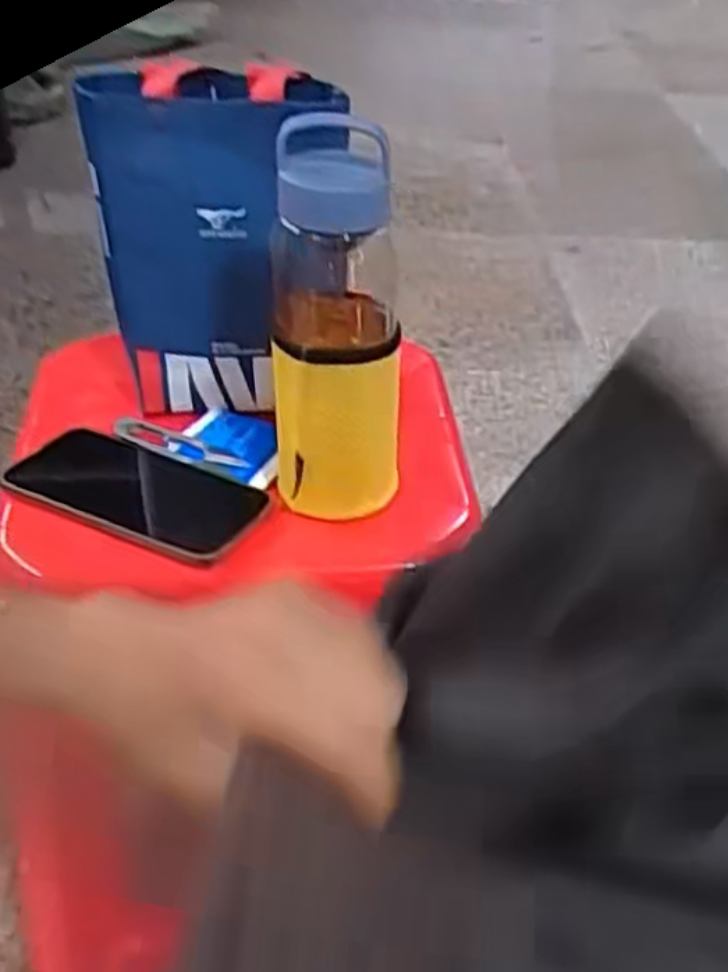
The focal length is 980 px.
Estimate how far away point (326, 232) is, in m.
0.510
